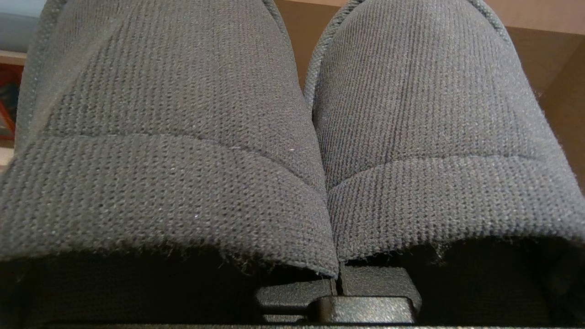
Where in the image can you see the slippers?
[292, 137]

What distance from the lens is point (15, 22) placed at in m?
0.607
